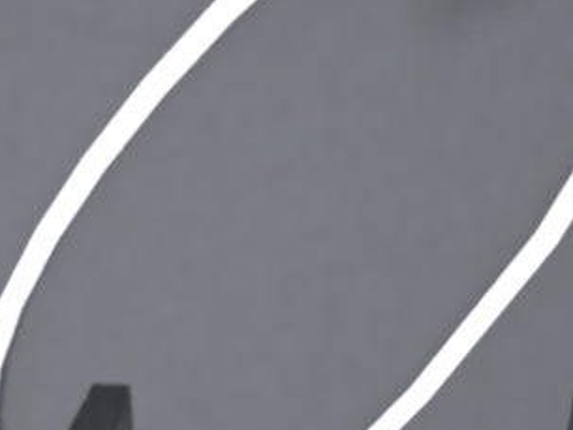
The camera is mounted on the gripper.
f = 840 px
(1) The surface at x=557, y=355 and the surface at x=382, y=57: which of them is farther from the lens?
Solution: the surface at x=557, y=355
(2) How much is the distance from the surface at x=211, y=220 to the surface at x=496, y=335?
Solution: roughly 9.2cm
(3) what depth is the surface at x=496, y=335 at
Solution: roughly 25.1cm
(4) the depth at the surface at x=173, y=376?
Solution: roughly 25.4cm
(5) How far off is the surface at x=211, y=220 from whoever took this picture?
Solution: roughly 23.4cm
